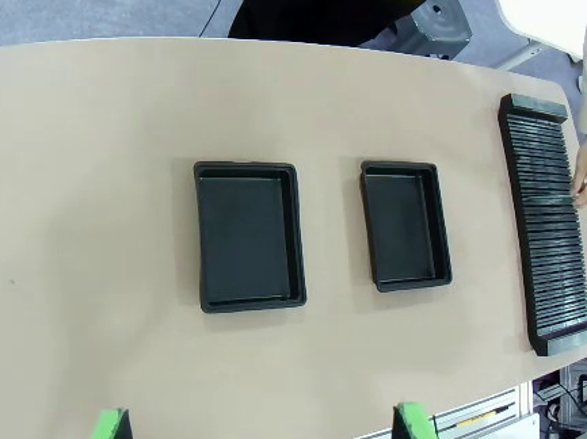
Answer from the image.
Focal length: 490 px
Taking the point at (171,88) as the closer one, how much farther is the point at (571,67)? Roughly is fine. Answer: Measured from the camera, the point at (571,67) sits behind the point at (171,88) by 73 in.
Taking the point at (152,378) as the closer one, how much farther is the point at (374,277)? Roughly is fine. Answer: Measured from the camera, the point at (374,277) sits behind the point at (152,378) by 5 in.
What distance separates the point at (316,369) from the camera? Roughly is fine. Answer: The point at (316,369) lies at roughly 25 in from the camera.
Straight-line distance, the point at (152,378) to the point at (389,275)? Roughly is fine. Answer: The actual distance between the point at (152,378) and the point at (389,275) is close to 15 in.
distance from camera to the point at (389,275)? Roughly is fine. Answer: The scene depth at the point at (389,275) is 28 in.
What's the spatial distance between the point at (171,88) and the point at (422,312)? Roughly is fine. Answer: The distance from the point at (171,88) to the point at (422,312) is 19 in.
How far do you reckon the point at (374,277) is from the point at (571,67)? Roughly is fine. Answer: Going straight from the point at (374,277) to the point at (571,67) covers 102 in.
